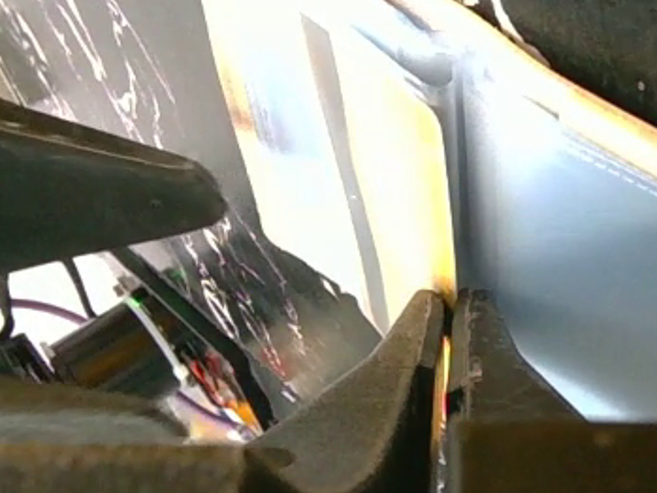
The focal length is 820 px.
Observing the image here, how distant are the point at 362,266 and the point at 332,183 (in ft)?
0.073

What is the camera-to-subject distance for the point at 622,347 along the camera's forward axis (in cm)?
12.2

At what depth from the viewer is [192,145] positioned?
0.286m

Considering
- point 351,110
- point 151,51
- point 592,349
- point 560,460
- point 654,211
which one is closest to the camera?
point 560,460

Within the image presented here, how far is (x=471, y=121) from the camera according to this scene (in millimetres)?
123

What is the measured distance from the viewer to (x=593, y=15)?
0.101 meters

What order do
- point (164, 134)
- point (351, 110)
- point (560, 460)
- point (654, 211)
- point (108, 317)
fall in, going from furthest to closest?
point (108, 317) → point (164, 134) → point (351, 110) → point (654, 211) → point (560, 460)

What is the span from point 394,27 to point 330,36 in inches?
0.76

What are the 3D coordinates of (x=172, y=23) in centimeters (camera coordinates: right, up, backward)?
(-4.2, 6.2, -23.6)

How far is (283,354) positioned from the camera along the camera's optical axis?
34.3 centimetres

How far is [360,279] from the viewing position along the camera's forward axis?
0.194 m

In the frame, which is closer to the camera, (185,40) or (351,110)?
(351,110)

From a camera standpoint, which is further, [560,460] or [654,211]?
[654,211]

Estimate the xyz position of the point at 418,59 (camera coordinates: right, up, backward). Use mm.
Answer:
(14, 29, -126)

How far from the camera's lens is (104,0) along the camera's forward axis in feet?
0.910

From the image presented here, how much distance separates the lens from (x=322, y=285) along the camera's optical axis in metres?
0.252

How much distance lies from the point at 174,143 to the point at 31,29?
13.8 cm

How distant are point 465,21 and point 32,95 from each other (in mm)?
412

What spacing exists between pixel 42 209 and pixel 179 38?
0.258ft

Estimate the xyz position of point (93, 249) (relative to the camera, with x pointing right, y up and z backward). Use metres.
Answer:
(-0.049, 0.000, -0.190)

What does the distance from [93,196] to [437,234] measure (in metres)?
0.073

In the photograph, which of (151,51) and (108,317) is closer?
(151,51)

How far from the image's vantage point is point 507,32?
4.63 inches
